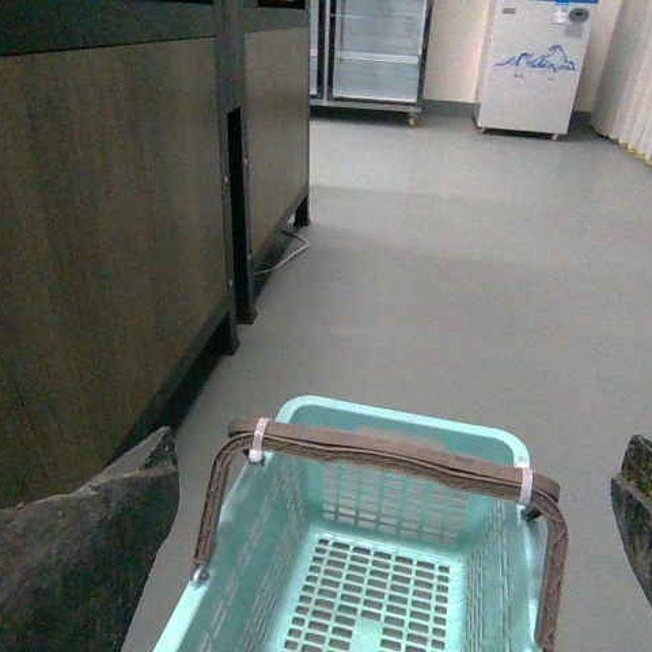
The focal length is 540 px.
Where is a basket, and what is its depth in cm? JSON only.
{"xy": [376, 535], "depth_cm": 71.1}
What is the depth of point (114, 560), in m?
0.079
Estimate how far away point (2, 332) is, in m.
0.446
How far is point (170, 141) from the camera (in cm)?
72.7
